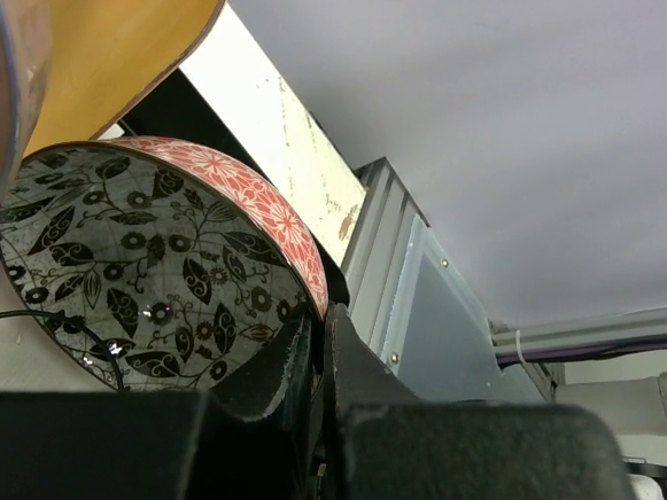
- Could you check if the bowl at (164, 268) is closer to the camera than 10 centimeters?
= no
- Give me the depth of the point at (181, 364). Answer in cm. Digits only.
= 17.6
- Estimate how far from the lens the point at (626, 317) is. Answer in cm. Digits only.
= 48.5
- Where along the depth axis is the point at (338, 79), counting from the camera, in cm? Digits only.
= 39.8
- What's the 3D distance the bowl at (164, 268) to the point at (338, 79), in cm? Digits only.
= 28.0
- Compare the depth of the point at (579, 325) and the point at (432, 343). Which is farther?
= point at (579, 325)
